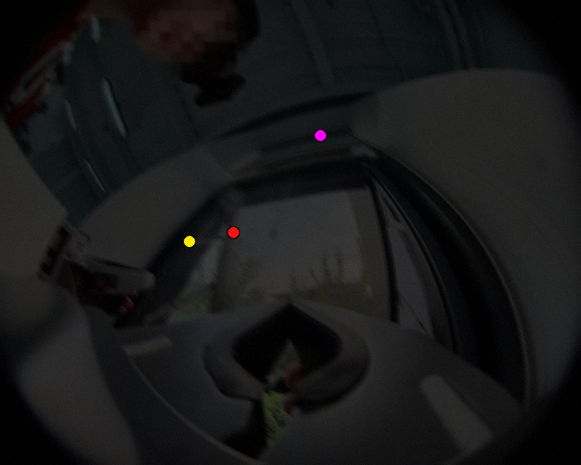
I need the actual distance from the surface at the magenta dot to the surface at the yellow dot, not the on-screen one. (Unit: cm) approx. 114.1 centimeters
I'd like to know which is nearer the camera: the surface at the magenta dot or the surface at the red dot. the surface at the red dot
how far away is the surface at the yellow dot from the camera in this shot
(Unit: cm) approx. 45.7 centimeters
